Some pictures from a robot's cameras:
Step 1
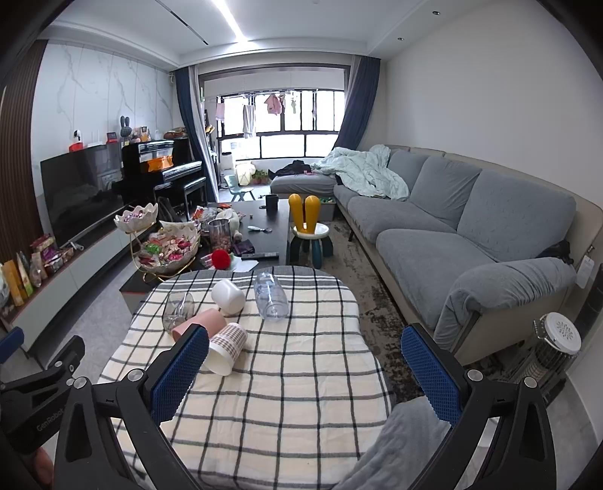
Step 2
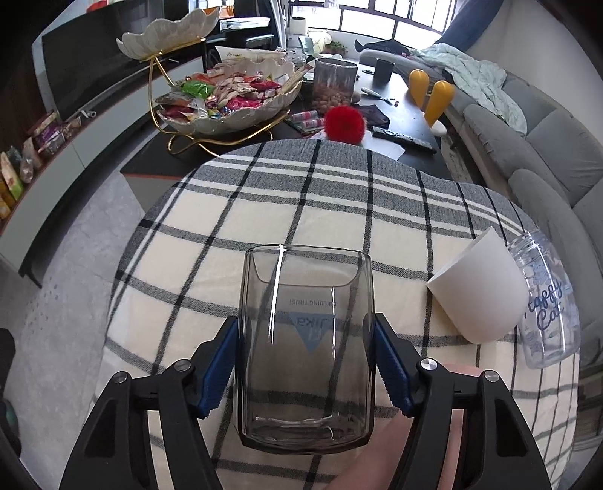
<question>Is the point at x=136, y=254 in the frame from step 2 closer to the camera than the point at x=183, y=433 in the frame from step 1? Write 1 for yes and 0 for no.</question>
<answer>1</answer>
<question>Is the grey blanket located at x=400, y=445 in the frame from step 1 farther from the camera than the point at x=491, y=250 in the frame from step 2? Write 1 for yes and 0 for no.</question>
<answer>1</answer>
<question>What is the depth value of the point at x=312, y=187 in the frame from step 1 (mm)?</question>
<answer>2501 mm</answer>
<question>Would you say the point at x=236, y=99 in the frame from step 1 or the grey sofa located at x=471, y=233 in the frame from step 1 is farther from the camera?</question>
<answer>the point at x=236, y=99 in the frame from step 1</answer>
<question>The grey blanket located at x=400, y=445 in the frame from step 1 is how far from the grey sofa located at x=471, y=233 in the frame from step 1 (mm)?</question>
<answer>1302 mm</answer>
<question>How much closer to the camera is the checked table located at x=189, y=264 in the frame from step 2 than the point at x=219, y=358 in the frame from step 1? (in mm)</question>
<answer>192 mm</answer>
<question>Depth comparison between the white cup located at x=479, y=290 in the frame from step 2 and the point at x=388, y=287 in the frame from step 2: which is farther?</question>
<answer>the point at x=388, y=287 in the frame from step 2</answer>
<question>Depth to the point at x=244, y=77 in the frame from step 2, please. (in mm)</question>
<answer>381 mm</answer>
